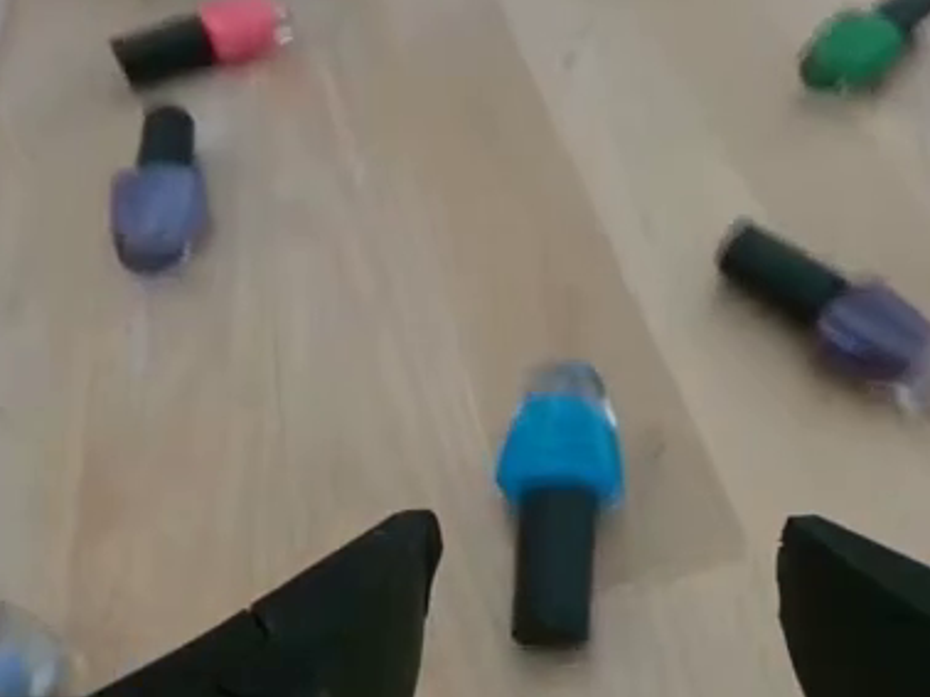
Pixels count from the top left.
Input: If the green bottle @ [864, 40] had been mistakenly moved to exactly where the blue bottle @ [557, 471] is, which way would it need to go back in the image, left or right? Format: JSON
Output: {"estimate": "right"}
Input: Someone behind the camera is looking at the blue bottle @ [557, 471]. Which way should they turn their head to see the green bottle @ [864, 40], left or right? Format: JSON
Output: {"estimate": "right"}
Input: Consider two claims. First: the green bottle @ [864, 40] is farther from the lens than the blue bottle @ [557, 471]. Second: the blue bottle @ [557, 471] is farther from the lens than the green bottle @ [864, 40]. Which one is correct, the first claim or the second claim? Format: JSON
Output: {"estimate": "the first claim"}
